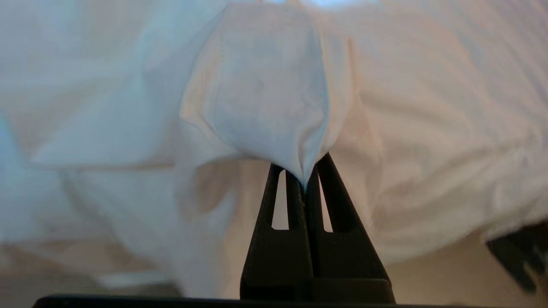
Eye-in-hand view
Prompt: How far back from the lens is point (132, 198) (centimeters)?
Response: It's about 23.1 centimeters away.

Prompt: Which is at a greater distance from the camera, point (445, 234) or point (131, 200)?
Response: Point (445, 234) is farther.

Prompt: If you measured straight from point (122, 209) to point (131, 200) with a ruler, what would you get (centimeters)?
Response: That's roughly 1.1 centimeters.

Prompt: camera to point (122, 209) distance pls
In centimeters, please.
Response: 23.1 centimeters.

